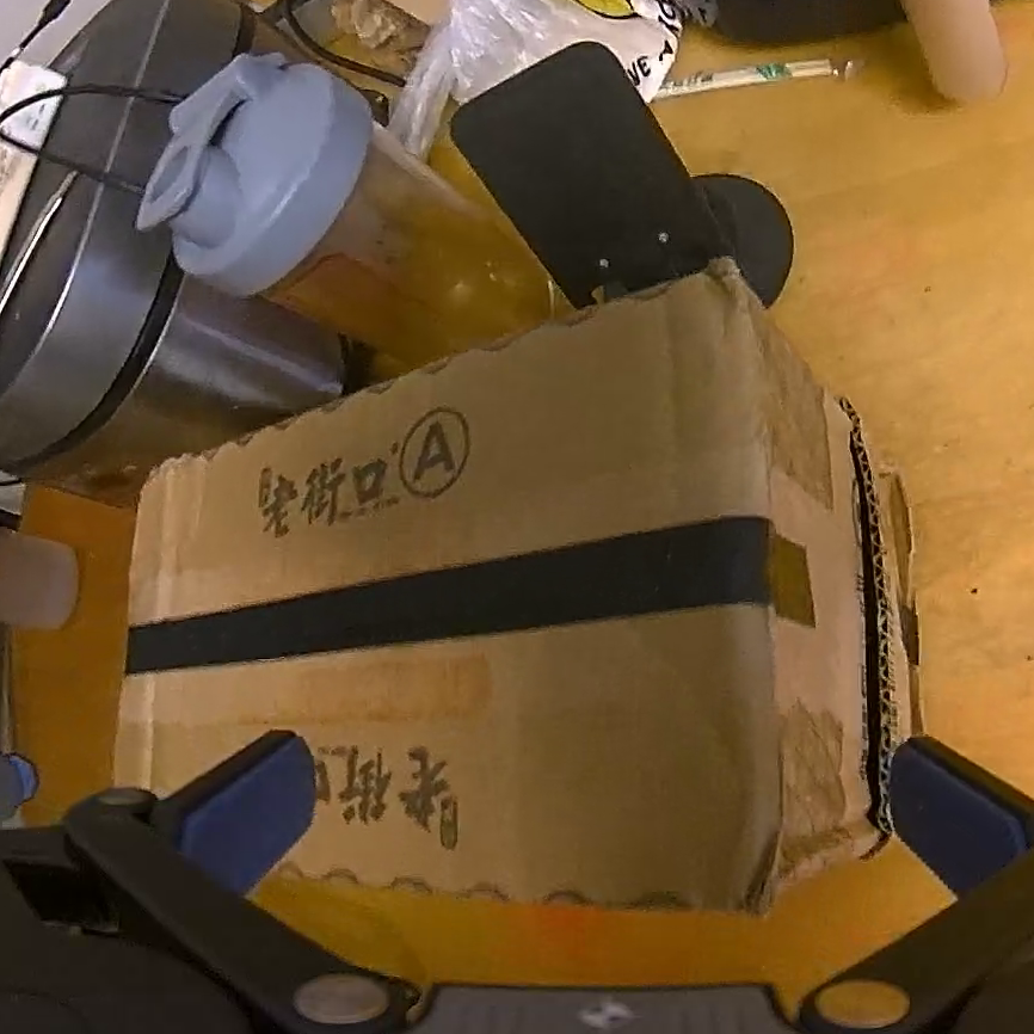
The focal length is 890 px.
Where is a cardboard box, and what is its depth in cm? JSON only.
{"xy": [567, 594], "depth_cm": 18.2}
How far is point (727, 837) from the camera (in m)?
0.152
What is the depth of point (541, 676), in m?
0.180
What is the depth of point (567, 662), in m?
0.178
